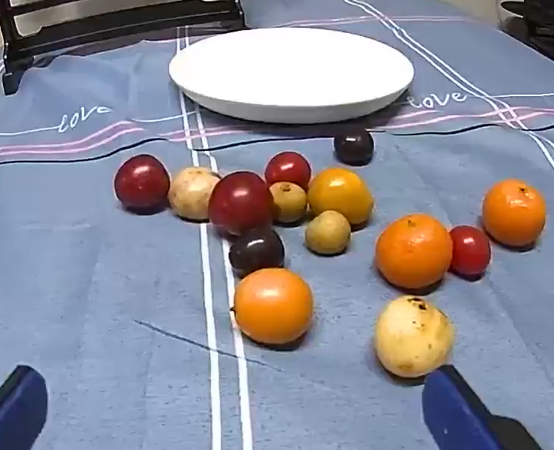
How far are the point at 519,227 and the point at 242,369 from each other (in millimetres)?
193

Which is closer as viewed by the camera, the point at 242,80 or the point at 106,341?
the point at 106,341

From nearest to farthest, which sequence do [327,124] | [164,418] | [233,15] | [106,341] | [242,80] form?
1. [164,418]
2. [106,341]
3. [327,124]
4. [242,80]
5. [233,15]

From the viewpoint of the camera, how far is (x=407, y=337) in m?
0.194

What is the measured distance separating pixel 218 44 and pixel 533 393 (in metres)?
0.489

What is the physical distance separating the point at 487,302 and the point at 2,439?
244 millimetres

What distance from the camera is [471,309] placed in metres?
0.239

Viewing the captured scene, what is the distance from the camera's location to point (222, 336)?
0.747 feet

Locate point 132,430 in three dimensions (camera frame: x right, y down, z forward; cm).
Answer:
(-6.2, 9.0, 18.2)

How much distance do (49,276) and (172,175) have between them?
125 mm

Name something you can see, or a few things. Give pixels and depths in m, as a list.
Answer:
- white plate [291,73]: 0.498 m

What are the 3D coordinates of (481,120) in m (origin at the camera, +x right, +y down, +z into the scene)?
(0.199, -0.101, 0.409)

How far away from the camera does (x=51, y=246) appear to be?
0.284 metres

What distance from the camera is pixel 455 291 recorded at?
0.252m

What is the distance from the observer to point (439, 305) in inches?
9.60

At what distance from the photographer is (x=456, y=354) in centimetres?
21.7

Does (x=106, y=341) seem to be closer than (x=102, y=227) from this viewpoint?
Yes

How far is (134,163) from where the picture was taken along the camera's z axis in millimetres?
305
